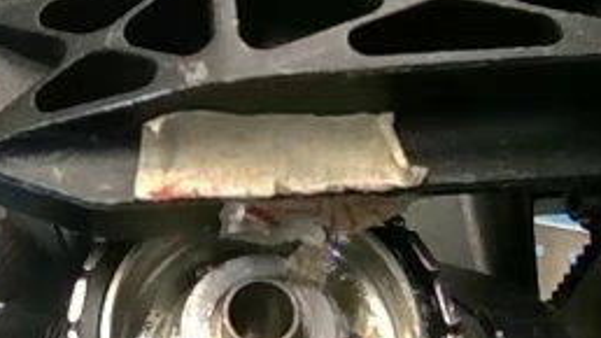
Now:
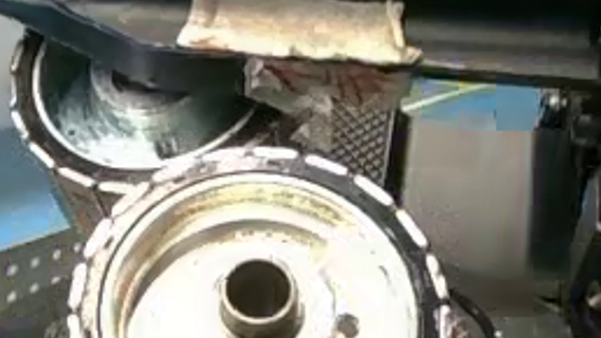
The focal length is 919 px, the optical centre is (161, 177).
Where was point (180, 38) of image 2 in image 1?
moved
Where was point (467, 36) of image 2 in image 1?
moved
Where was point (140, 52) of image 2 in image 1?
moved
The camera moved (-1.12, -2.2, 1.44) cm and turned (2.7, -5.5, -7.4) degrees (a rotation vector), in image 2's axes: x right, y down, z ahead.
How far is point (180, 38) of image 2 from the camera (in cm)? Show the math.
Same point in image 1: it moved, so can't triangulate
Depth ≈ 9.4 cm
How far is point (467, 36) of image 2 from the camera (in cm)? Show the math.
Same point in image 1: it moved, so can't triangulate
Depth ≈ 9.0 cm
